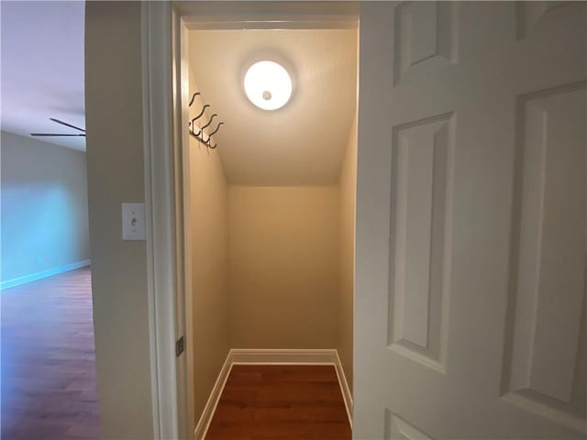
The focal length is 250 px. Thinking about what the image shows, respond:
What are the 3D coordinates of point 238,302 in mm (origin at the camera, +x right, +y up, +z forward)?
(-458, -697, 2084)

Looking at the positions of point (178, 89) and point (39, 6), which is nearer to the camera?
point (178, 89)

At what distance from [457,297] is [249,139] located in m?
1.44

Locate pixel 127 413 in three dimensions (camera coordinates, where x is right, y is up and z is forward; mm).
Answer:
(-521, -607, 776)

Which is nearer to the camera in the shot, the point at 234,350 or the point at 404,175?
the point at 404,175

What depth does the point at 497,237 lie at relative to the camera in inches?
19.4

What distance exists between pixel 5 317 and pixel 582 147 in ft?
15.3

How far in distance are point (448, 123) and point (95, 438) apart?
2.26m

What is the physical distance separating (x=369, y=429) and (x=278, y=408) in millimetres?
1173

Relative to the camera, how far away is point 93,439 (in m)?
1.42

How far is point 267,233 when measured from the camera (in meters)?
2.05

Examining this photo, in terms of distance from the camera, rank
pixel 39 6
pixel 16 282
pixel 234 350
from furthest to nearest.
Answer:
pixel 16 282 > pixel 234 350 > pixel 39 6

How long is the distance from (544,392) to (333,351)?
1795 millimetres

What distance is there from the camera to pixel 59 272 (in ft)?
15.2

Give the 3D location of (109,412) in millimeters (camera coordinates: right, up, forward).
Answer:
(-577, -606, 779)

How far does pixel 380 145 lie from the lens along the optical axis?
2.08ft

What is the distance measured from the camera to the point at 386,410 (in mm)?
663

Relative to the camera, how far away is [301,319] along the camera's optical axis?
209 centimetres

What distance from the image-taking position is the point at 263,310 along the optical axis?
2.09 meters

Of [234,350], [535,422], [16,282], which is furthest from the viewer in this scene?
[16,282]

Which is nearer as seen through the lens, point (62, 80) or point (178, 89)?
point (178, 89)

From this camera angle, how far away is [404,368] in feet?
2.05

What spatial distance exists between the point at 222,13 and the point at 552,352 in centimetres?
116
